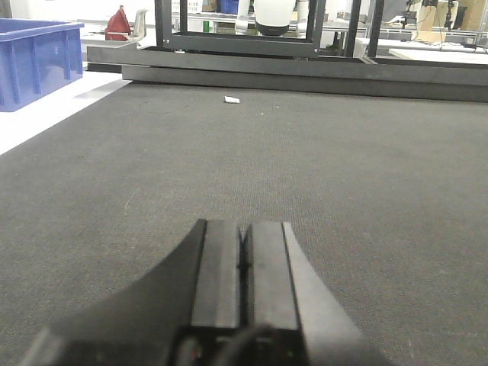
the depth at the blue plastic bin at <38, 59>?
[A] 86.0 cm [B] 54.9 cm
[A] 86.0 cm
